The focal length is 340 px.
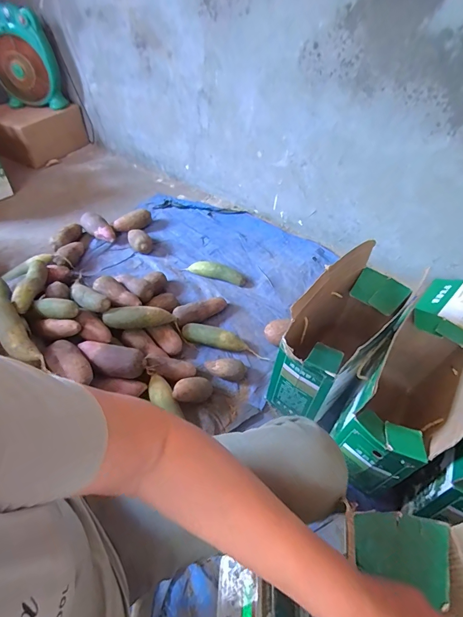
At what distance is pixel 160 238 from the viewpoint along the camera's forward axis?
1.275 meters

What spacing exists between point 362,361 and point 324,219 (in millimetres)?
698

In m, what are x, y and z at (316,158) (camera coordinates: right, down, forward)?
(0.284, -0.501, 1.131)

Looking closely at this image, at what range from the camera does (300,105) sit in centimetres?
105.6

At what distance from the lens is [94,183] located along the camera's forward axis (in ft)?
4.961

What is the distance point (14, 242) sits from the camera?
1.197m

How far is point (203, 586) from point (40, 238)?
46.08 inches

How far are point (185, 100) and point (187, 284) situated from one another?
27.83 inches

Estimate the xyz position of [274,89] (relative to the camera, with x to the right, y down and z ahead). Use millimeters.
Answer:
(137, -692, 1068)

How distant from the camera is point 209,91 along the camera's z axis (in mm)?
1190

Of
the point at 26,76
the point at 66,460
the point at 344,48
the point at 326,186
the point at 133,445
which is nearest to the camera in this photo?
the point at 66,460

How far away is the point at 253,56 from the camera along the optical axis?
1.039 m

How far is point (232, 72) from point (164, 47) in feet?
0.914

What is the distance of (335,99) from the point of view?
991 millimetres

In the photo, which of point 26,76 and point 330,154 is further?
point 26,76

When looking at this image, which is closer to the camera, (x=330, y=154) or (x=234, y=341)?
(x=234, y=341)

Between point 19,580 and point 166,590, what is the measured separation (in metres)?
0.579

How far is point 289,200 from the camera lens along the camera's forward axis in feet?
4.260

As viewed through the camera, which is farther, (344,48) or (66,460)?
(344,48)

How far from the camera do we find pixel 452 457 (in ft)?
1.898

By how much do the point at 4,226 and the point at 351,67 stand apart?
4.018 ft

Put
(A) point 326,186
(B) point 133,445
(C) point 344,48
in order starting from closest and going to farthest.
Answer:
(B) point 133,445, (C) point 344,48, (A) point 326,186

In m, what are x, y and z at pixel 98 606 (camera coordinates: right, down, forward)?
(-0.120, 0.270, 0.307)
